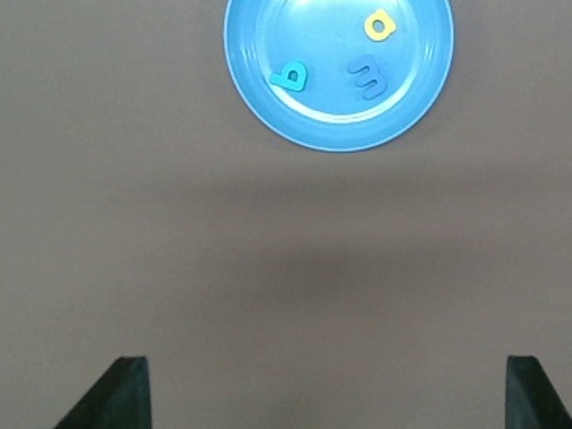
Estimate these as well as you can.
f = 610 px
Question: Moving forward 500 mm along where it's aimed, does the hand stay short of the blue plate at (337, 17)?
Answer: Nope

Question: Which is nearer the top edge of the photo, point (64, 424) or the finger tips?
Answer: The finger tips

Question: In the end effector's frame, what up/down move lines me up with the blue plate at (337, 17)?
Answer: 138 mm up

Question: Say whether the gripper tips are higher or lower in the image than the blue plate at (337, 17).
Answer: Lower

